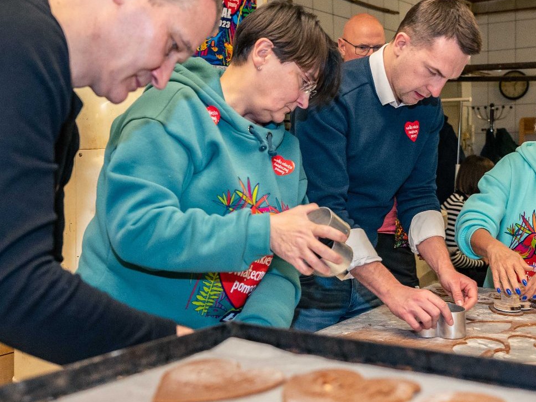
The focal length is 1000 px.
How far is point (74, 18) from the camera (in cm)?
146.8
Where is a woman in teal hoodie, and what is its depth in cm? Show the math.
Position in the image: (214, 182)
Edges: (157, 314), (292, 4)
Size in pixels = √((292 - 157)² + (314 - 4)²) = 338 px
Real size ≈ 65.5 cm
Distance from the camera = focal length × real size / size in pixels = 1000 × 65.5 / 338 = 193.8 cm
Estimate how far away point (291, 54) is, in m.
2.007
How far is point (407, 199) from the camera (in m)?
2.666
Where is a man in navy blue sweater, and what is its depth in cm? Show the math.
Position in the image: (388, 165)
Edges: (358, 313), (418, 3)
Size in pixels = √((418 - 358)² + (313 - 3)²) = 316 px
Real size ≈ 77.0 cm
Distance from the camera = focal length × real size / size in pixels = 1000 × 77.0 / 316 = 243.7 cm
